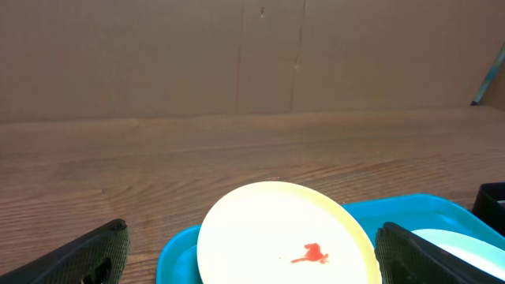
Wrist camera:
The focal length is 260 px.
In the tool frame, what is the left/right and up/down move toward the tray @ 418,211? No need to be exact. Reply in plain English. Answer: To center the tray @ 418,211 on the tool axis, the gripper moves 24 cm to the right and 18 cm down.
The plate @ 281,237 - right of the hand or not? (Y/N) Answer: Y.
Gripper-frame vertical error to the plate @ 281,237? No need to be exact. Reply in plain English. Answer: To line the gripper up with the plate @ 281,237 in its own frame, it must move 16 cm down.
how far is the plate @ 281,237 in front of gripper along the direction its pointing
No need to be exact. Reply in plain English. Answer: In the pointing direction, the distance still to close between the jaws and the plate @ 281,237 is 15 cm.
